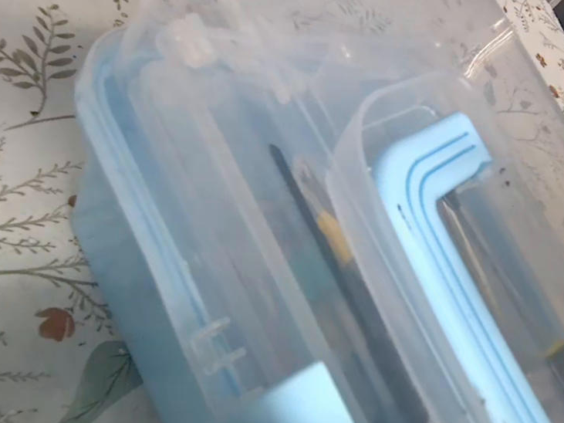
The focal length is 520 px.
### If I'm looking through this camera, how far away is point [116, 96] (mm)?
about 147 mm

### Which one's nearer, point [25, 335] or point [461, 157]?
point [461, 157]

### Give the depth of point [437, 264] relative to the camera. I need it in mm.
about 112 mm

### From where this photo was taken, how far away is point [336, 174] (mm)?
about 119 mm

### What's the distance from my viewpoint to point [66, 107] (mm)?
about 247 mm

### Under 200 mm from the camera, point [269, 383]? Yes or no?
yes

### Length of the straight line joining point [25, 335] and point [336, 174] (mm)?
about 132 mm

